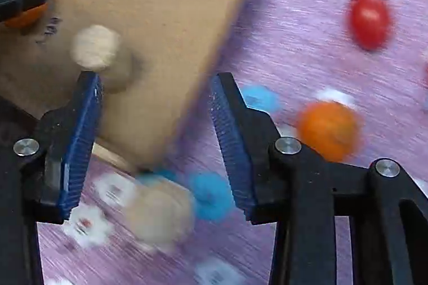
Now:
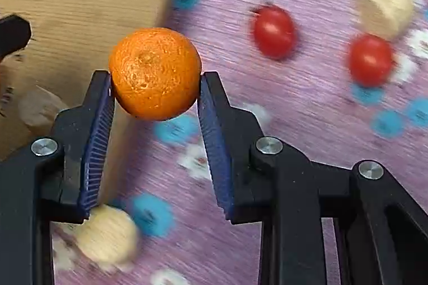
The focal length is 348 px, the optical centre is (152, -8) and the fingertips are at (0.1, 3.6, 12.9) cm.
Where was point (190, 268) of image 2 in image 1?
[243, 261]
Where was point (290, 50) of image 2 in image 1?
[381, 43]
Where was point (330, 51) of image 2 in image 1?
[416, 54]
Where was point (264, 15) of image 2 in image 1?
[364, 0]
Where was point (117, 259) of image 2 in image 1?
[163, 241]
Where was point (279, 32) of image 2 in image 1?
[377, 22]
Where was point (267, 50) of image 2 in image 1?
[360, 37]
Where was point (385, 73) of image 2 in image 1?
out of view
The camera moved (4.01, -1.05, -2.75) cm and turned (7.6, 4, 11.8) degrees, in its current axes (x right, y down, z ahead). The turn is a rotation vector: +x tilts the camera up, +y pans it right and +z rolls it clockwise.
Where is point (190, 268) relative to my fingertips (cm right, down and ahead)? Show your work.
Same point in image 1: (243, 261)
Lens distortion: too large to triangulate
Estimated depth ≈ 13.3 cm
Right of the camera ≈ 1.9 cm
Down from the camera ≈ 14.0 cm
Offset = (right, down, depth) - fingertips = (1.9, 14.0, 13.3) - (0.1, 3.6, 12.9) = (1.8, 10.4, 0.4) cm
Between the fingers? no
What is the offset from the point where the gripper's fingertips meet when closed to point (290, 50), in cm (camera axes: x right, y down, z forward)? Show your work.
Same point in image 1: (381, 43)
Lens distortion: too large to triangulate
Estimated depth ≈ 19.3 cm
Right of the camera ≈ 8.2 cm
Down from the camera ≈ 3.5 cm
Offset = (right, down, depth) - fingertips = (8.2, 3.5, 19.3) - (0.1, 3.6, 12.9) = (8.1, -0.1, 6.4) cm
Between the fingers? no
